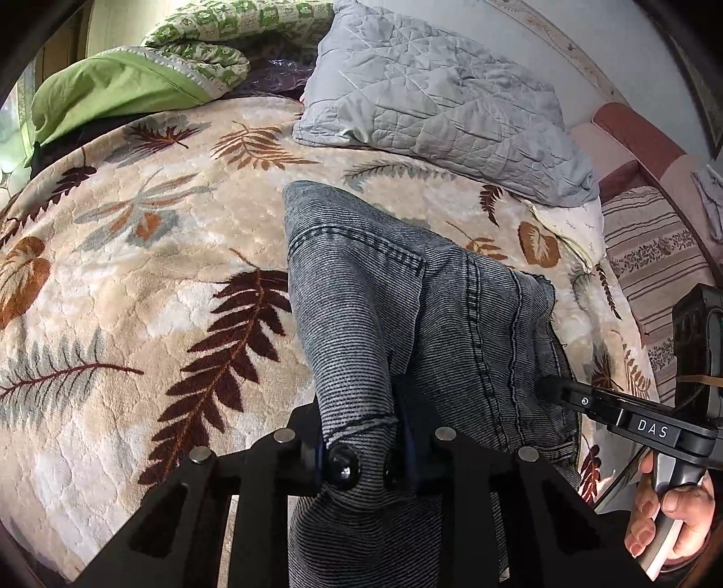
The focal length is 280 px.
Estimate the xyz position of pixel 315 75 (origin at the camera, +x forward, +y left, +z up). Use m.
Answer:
(0.339, 0.077, 0.398)

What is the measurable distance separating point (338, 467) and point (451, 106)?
490mm

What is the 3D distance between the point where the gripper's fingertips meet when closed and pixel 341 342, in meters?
0.044

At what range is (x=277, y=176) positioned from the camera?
29.2 centimetres

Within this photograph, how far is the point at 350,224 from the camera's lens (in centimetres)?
13.0

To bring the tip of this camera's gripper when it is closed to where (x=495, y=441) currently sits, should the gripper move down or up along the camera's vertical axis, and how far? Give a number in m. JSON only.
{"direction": "down", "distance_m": 0.028}

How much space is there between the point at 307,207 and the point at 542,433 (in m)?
0.190

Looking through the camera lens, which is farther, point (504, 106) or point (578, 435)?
point (504, 106)

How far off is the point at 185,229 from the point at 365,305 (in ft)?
0.662

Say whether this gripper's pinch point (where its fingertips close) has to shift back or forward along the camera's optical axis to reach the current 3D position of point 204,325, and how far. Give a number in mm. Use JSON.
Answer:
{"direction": "forward", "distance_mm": 38}

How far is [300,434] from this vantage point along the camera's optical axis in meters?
0.076

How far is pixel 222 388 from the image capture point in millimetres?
152

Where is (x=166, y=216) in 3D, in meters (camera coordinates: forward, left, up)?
(0.210, 0.187, 0.091)

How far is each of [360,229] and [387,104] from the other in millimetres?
345

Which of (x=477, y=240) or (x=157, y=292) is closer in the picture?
(x=157, y=292)

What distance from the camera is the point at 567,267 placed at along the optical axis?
41.5 cm

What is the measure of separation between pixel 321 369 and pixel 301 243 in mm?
60

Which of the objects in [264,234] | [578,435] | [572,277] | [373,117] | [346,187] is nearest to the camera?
[578,435]

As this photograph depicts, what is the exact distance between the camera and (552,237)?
1.479 ft

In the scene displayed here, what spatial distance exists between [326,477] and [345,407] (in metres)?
0.022

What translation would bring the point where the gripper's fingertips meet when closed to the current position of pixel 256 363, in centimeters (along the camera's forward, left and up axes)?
(3.8, 6.7, 0.1)

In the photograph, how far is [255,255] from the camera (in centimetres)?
21.6

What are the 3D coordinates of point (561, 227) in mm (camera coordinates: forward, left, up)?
(454, -425, 176)

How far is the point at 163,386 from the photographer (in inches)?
5.36

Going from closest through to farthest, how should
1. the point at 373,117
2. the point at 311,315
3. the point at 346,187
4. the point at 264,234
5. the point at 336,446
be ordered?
the point at 336,446 < the point at 311,315 < the point at 264,234 < the point at 346,187 < the point at 373,117

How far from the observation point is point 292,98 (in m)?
0.433
